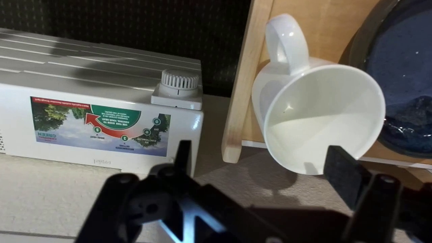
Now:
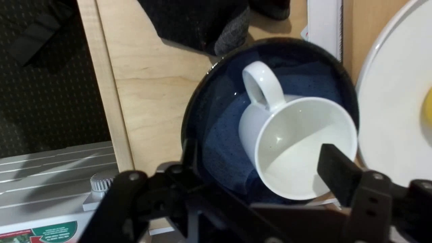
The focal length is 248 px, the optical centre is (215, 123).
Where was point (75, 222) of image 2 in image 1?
[139, 112]
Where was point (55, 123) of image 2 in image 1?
[87, 15]
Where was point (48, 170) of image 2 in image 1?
[88, 57]
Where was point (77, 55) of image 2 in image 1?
out of view
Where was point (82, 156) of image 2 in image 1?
[122, 55]
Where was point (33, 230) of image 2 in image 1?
[91, 106]
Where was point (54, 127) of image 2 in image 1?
[84, 18]
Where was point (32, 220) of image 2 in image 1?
[91, 95]
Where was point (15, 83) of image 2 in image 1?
out of view
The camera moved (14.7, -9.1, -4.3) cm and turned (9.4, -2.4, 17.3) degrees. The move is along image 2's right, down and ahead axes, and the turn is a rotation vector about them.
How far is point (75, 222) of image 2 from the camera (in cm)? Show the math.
Match in image 1: (139, 112)
Lens distortion: small
Without the rotation = (139, 112) rotated by (-9.4, 2.4, -17.3) degrees = (155, 174)
Parallax in x = 155 - 75 = 80 px
Pixels from centre = 155 - 215 = -60 px
Depth = (focal length · move right - pixels from centre · move ahead) / parallax = (248 · 14.7 - (-60) · (-4.3)) / 80 = (3645.6 - 258) / 80 = 3387.6 / 80 = 42.3 cm
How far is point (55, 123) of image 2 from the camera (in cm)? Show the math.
Match in image 1: (87, 15)
Lens distortion: small
Without the rotation = (87, 15) rotated by (-9.4, 2.4, -17.3) degrees = (86, 100)
Parallax in x = 86 - 55 = 31 px
Pixels from centre = 86 - 215 = -129 px
Depth = (focal length · move right - pixels from centre · move ahead) / parallax = (248 · 14.7 - (-129) · (-4.3)) / 31 = (3645.6 - 554.7) / 31 = 3090.9 / 31 = 99.7 cm
